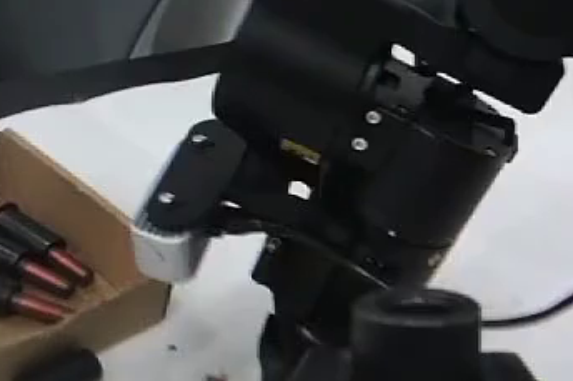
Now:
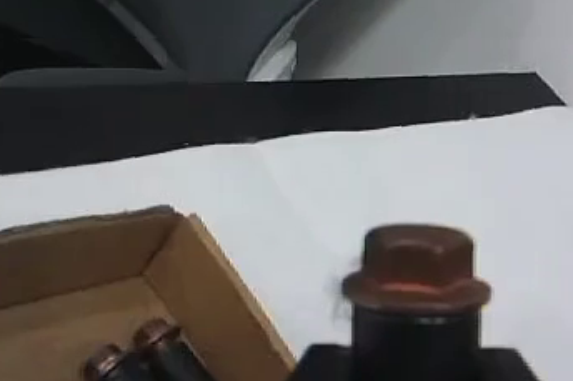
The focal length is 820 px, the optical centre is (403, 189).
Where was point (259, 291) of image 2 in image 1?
[93, 189]
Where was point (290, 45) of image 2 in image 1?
hidden
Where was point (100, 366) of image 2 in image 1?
out of view
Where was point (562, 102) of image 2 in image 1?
hidden
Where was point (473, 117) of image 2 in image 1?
hidden
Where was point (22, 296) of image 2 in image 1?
out of view
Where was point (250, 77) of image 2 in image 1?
hidden
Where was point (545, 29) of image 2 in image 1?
out of view
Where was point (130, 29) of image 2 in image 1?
hidden
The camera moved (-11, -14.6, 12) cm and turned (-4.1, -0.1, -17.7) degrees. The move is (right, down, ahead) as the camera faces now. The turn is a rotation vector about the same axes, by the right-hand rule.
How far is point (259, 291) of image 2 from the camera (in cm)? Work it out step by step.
Match in image 1: (93, 189)
Lens distortion: small
With the camera's turn undone = (93, 189) rotated by (4.1, 0.1, 17.7) degrees = (116, 36)
Shift in y = 36 - 291 = -255 px
Pixels from centre = 36 - 189 = -153 px
Depth = (focal length × move down - pixels from centre × move ahead) / shift = (820 × (-14.6) - (-153) × 12) / (-255) = (-11972 - (-1836)) / (-255) = -10136 / (-255) = 39.7 cm
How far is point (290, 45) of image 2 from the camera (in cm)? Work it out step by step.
Match in image 1: hidden, so can't triangulate
Depth ≈ 83.5 cm
